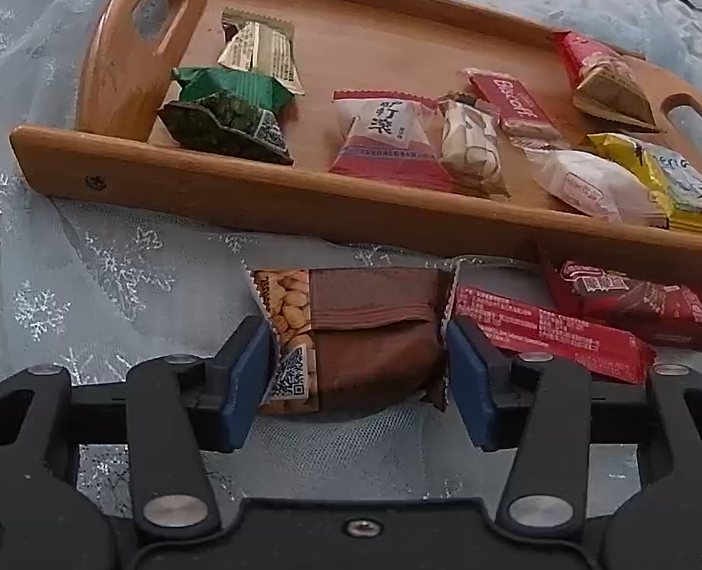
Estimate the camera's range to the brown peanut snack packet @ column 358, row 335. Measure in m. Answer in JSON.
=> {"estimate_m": 0.156}
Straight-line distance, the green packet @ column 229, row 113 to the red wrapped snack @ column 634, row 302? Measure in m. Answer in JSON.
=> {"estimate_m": 0.160}
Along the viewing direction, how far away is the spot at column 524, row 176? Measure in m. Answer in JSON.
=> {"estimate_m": 0.270}
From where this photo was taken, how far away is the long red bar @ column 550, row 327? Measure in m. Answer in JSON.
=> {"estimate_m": 0.187}
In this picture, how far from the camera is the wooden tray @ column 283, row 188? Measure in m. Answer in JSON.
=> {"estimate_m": 0.198}
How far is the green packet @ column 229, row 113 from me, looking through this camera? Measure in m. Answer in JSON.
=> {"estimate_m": 0.206}
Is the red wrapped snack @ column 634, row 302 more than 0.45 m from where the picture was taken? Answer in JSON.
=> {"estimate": false}
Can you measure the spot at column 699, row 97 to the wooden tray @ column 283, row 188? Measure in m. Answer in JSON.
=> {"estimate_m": 0.313}
